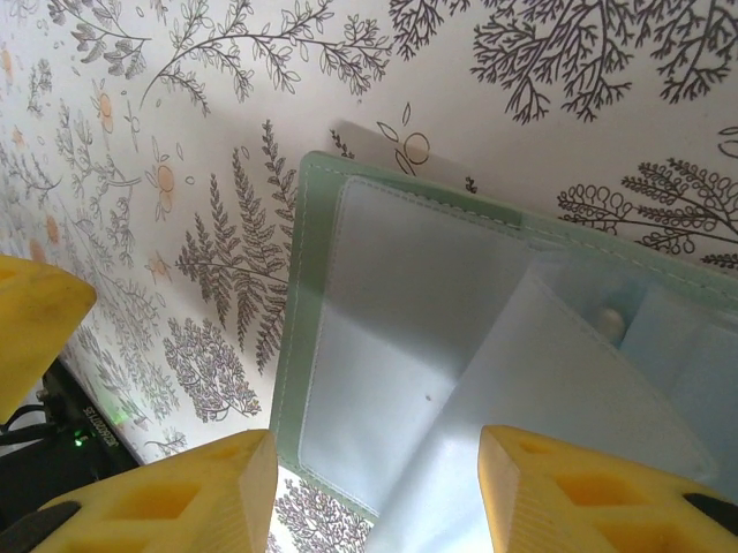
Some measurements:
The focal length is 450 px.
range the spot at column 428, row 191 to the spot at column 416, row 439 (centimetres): 7
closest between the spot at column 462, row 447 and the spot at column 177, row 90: spot at column 462, row 447
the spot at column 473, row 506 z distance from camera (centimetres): 12
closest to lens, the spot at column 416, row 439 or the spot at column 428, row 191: spot at column 428, row 191
